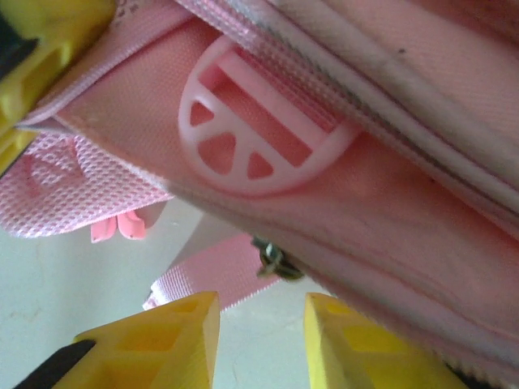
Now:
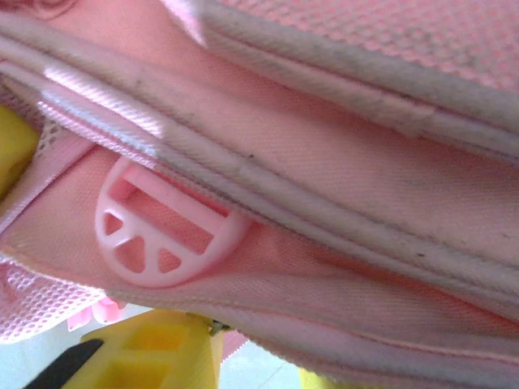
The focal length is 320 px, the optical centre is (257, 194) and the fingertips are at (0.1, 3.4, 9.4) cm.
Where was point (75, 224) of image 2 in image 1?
[154, 107]
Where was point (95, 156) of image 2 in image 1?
[183, 35]
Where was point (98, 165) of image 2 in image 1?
[186, 47]
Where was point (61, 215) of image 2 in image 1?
[139, 95]
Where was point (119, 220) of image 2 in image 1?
[209, 112]
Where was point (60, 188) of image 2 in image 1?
[140, 64]
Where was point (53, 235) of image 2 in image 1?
[129, 115]
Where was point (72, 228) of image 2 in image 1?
[151, 110]
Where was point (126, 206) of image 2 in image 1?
[219, 97]
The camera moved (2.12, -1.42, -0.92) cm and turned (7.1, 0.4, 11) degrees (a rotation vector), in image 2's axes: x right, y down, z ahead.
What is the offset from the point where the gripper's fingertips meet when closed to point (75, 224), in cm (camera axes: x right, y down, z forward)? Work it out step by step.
Same point in image 1: (154, 107)
Lens distortion: small
Corrected for the turn = (154, 107) rotated by (-7.1, -0.4, -11) degrees = (143, 169)
Parallax in x = 143 - 75 = 68 px
Pixels from centre = 143 - 257 = -114 px
Depth = (focal length * move right - pixels from centre * move ahead) / parallax = (320 * 2.12 - (-114) * (-0.92)) / 68 = (678.4 - 104.88) / 68 = 573.52 / 68 = 8.4 cm
Right of the camera = (x - centre x) * depth / focal length = (75 - 257) * 8.4 / 320 = -4.8 cm
Down from the camera = (y - centre y) * depth / focal length = (224 - 194) * 8.4 / 320 = 0.8 cm
From the fingertips = (right, down, depth) - fingertips = (-4.8, 0.8, 8.4) - (0.1, 3.4, 9.4) = (-4.9, -2.6, -1.0) cm
Is that point where the fingertips would close? no
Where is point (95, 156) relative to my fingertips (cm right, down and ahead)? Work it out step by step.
Same point in image 1: (183, 35)
Lens distortion: small
Corrected for the turn = (183, 35) rotated by (-7.1, -0.4, -11) degrees = (160, 97)
Parallax in x = 160 - 95 = 65 px
Pixels from centre = 160 - 257 = -97 px
Depth = (focal length * move right - pixels from centre * move ahead) / parallax = (320 * 2.12 - (-97) * (-0.92)) / 65 = (678.4 - 89.24) / 65 = 589.16 / 65 = 9.1 cm
Right of the camera = (x - centre x) * depth / focal length = (95 - 257) * 9.1 / 320 = -4.6 cm
Down from the camera = (y - centre y) * depth / focal length = (156 - 194) * 9.1 / 320 = -1.1 cm
From the fingertips = (right, down, depth) - fingertips = (-4.6, -1.1, 9.1) - (0.1, 3.4, 9.4) = (-4.7, -4.5, -0.3) cm
Is that point where the fingertips would close? no
